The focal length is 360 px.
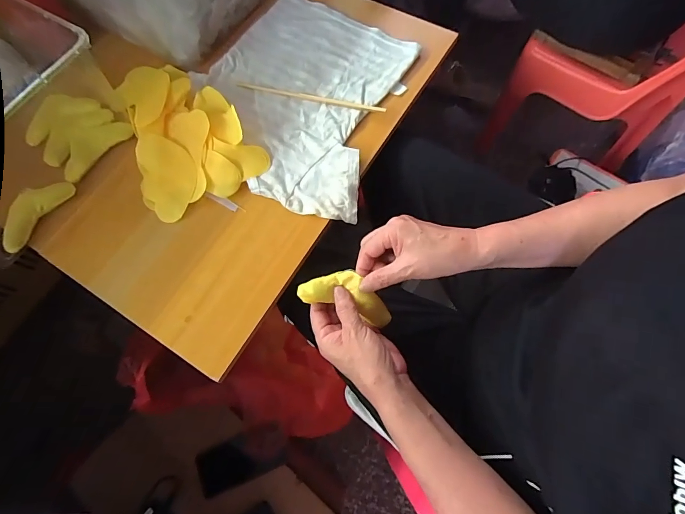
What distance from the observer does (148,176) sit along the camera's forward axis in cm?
47.8

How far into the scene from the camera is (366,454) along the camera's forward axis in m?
0.805

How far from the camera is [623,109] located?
0.714 meters

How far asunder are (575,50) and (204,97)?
2.432 ft

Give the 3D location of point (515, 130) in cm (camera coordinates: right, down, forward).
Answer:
(53.2, -38.9, 110.3)

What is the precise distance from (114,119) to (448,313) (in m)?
0.545

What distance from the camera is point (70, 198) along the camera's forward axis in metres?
0.478

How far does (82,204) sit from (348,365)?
41.2 centimetres

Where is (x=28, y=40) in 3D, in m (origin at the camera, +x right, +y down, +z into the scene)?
(-0.457, -0.316, 0.523)

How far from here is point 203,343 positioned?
413 mm

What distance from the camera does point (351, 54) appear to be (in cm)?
54.6

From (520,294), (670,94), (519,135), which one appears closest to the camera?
(520,294)

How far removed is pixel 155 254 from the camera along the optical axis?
0.456 metres

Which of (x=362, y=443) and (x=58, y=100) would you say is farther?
(x=362, y=443)

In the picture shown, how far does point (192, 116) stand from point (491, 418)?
516 millimetres

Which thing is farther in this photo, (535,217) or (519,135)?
(519,135)

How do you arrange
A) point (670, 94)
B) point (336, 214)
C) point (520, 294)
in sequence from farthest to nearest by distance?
point (670, 94), point (336, 214), point (520, 294)

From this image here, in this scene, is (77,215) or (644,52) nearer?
(77,215)

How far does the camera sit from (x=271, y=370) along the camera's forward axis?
724 mm

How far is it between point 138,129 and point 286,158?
0.684ft

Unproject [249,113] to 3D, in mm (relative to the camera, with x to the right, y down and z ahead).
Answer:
(-133, -205, 513)

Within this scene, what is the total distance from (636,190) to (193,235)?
491mm

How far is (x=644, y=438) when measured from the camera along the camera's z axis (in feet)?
0.605
